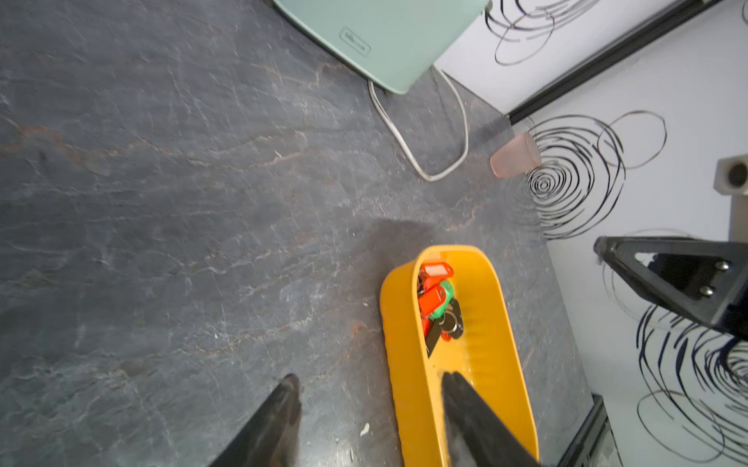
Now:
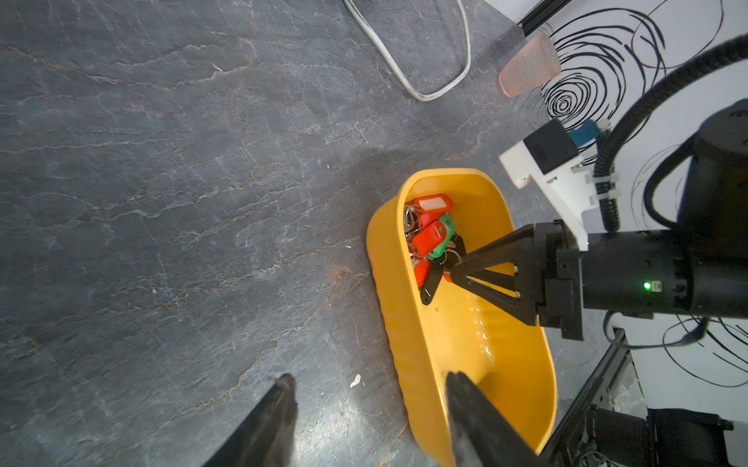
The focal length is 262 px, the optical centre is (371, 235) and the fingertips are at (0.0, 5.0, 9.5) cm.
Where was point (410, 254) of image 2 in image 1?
[419, 311]
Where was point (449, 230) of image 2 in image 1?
[448, 294]
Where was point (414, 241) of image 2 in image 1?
[419, 302]
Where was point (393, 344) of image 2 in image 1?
[396, 394]
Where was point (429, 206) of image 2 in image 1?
[433, 272]
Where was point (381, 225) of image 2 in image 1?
[395, 285]
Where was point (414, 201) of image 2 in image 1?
[422, 267]
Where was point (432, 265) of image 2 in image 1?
[432, 325]
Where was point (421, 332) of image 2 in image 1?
[425, 379]
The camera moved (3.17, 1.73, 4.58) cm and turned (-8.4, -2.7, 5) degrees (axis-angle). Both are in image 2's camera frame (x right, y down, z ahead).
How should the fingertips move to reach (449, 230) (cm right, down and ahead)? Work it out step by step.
In image 1: (448, 294)
Lens distortion: small, but non-square pixels can throw off triangulation
Depth ≈ 28.8 cm
Right of the camera = (x - centre x) × depth / focal length = (449 - 371) × 28.8 / 262 = 8.6 cm
Down from the camera = (y - centre y) × depth / focal length = (230 - 235) × 28.8 / 262 = -0.5 cm
Offset = (right, down, depth) - fingertips = (8.6, -0.5, 28.8) - (0.0, 5.0, 9.5) = (8.6, -5.5, 19.3) cm
Between the fingers? no
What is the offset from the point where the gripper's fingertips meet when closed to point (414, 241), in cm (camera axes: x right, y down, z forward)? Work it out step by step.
In image 1: (419, 302)
Lens distortion: small
Corrected for the turn = (419, 302) rotated by (8.4, 2.7, -5) degrees = (434, 258)
Disparity in x = 434 - 414 = 20 px
Pixels from centre = 434 - 371 = 63 px
Depth = (focal length × move right - pixels from centre × move ahead) / disparity = (262 × 3.17 - 63 × 4.58) / 20 = (830.54 - 288.54) / 20 = 542 / 20 = 27.1 cm
Right of the camera = (x - centre x) × depth / focal length = (414 - 371) × 27.1 / 262 = 4.4 cm
Down from the camera = (y - centre y) × depth / focal length = (241 - 235) × 27.1 / 262 = 0.6 cm
Offset = (right, down, depth) - fingertips = (4.4, 0.6, 27.1) - (0.0, 5.0, 9.5) = (4.4, -4.4, 17.6) cm
Between the fingers? no
